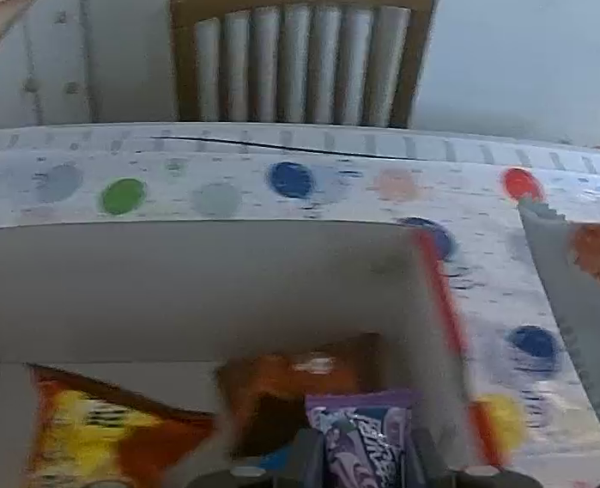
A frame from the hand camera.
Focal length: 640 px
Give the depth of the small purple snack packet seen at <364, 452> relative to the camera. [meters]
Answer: Close to 0.144 meters.
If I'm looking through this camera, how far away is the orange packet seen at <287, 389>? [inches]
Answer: The depth is 12.7 inches.
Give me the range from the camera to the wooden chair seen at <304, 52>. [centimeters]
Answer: Depth: 107.1 centimeters.
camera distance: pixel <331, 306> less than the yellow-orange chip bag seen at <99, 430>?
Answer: no
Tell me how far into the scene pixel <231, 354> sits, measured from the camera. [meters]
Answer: About 0.386 meters from the camera.
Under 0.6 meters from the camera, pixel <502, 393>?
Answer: yes
